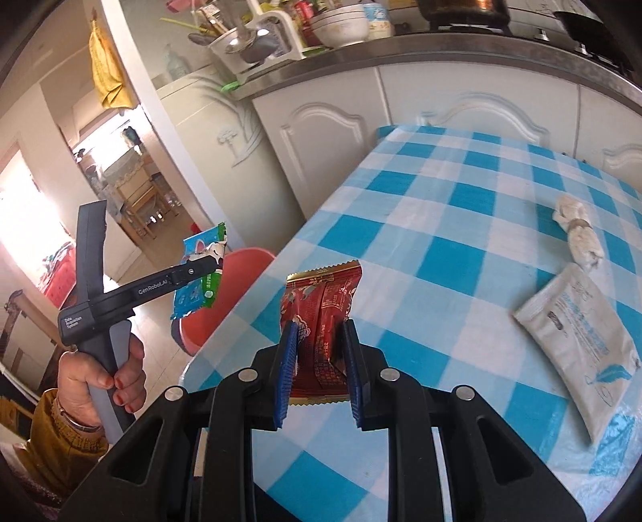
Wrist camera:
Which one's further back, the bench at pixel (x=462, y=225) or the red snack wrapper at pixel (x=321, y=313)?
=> bench
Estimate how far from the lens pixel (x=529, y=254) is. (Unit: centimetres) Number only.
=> 17.9
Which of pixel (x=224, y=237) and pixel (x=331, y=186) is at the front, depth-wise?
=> pixel (x=224, y=237)
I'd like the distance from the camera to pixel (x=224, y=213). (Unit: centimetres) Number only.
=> 75.0
